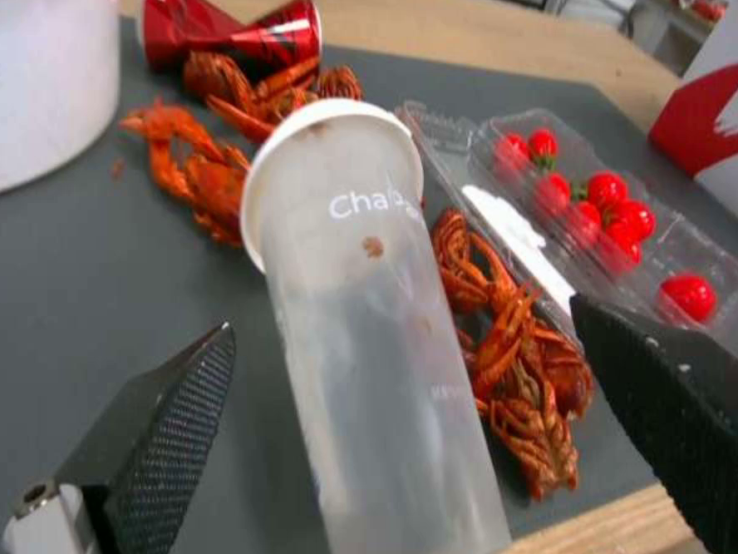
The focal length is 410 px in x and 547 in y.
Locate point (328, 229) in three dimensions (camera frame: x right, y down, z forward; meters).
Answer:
(-0.014, -0.013, 0.146)

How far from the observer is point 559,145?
38.2 cm

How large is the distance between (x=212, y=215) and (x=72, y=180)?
8.5cm

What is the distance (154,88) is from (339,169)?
0.723ft

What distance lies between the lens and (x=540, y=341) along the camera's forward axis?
0.203 m

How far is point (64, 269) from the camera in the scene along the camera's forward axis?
197 mm

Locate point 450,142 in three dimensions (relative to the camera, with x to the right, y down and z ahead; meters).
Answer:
(0.061, -0.075, 0.303)

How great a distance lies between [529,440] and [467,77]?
1.203 ft

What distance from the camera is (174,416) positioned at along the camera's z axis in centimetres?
8.4

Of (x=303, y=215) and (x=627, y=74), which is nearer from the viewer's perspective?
(x=303, y=215)

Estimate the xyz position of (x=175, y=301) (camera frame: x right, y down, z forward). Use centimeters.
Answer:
(-9.6, 0.9, 20.1)

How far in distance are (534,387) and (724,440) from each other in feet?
0.414

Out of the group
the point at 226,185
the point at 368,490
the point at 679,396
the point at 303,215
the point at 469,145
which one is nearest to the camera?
the point at 679,396

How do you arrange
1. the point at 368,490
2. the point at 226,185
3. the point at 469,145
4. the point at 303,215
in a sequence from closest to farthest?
the point at 368,490, the point at 303,215, the point at 226,185, the point at 469,145

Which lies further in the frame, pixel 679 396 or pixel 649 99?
pixel 649 99

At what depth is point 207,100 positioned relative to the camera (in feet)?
0.939

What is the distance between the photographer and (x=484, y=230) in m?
0.234

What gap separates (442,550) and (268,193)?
11.4 cm

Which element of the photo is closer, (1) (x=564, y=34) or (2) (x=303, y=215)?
(2) (x=303, y=215)

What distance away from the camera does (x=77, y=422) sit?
0.516 ft

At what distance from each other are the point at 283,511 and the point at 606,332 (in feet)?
0.402

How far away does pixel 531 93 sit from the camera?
1.588 feet

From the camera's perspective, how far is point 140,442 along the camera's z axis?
0.073m
